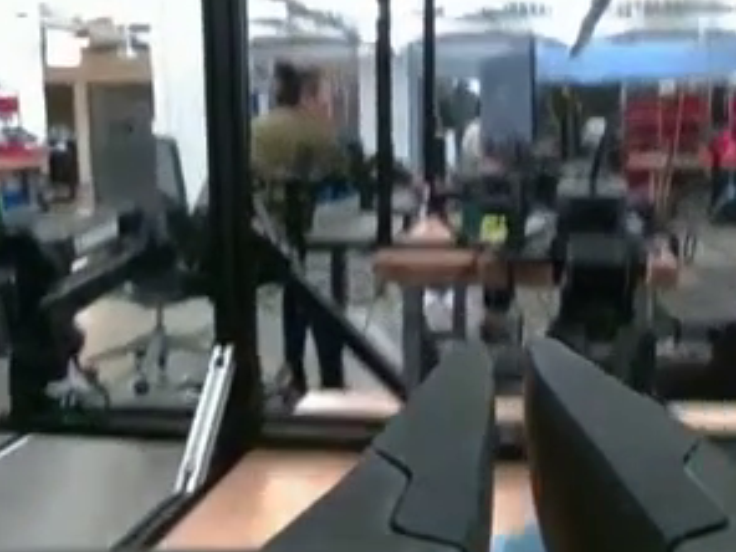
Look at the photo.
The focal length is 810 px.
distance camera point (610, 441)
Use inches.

around 3.0 in

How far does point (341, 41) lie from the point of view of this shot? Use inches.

around 191.0 in

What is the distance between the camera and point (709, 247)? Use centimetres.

around 517.1 cm

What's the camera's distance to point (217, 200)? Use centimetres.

around 83.5 cm

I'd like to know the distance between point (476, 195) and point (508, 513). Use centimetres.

around 187.9 cm

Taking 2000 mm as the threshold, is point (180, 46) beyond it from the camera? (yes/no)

yes

